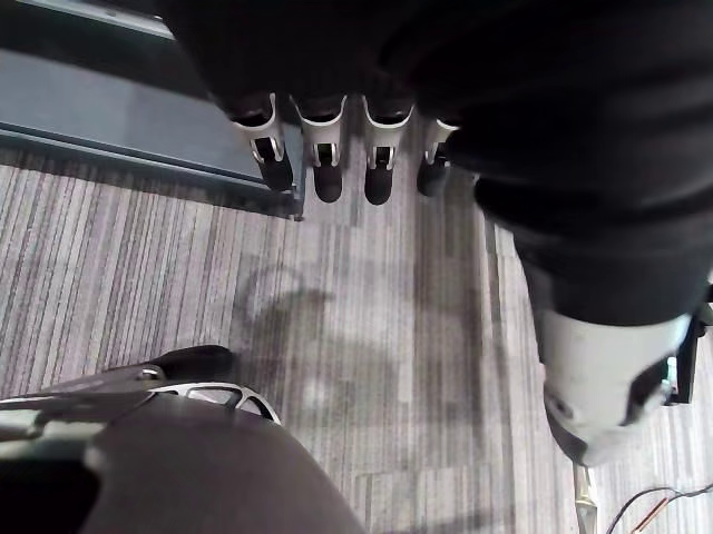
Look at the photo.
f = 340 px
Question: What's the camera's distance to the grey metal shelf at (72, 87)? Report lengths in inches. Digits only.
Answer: 17.0

